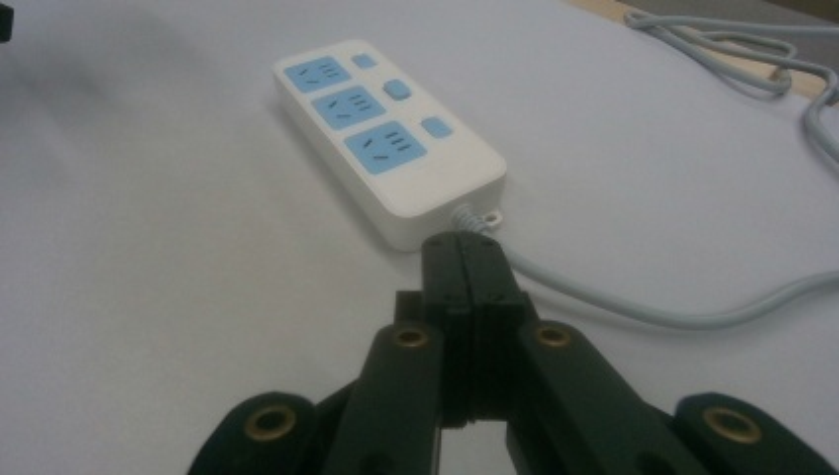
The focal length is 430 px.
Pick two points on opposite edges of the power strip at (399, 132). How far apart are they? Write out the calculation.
Actual span: about 7.6 cm
Edges: (339, 179), (439, 102)
Span in the image = sqrt((439 - 339)^2 + (179 - 102)^2) = 126 px
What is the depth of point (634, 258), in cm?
22.4
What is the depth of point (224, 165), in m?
0.26
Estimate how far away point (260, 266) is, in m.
0.22
